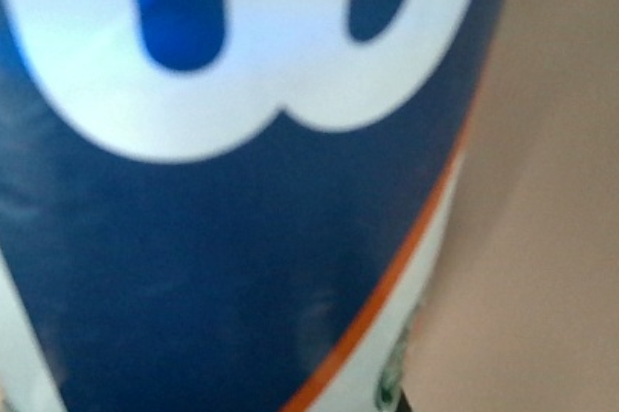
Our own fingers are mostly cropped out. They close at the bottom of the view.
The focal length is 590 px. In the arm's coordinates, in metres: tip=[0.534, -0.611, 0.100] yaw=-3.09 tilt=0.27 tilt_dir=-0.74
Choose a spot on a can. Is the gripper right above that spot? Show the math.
Can: at (230, 183)
Spot straight below the gripper: (289, 333)
Error right in the image ≈ 0.032 m, ignoring height (the point only appears left of the landing spot because of the viewpoint)
Error up in the image ≈ 0.049 m
Image right, in the arm's axes = (cos(yaw), sin(yaw)) = (cos(-3.09), sin(-3.09)) = (-0.999, -0.052)
Image up, in the arm's axes = (-sin(yaw), cos(yaw)) = (0.052, -0.999)
Move = error right · image right + error up · image up = 0.032 · (-0.999, -0.052) + 0.049 · (0.052, -0.999) = (-0.029, -0.051) m
New position = tip + move = (0.534, -0.611) + (-0.029, -0.051) = (0.505, -0.662) m
Length of the move = √((-0.029)² + (-0.051)²) = 0.059 m
Lined up (within 0.02 m)? 0.059 ≥ 0.02, so no
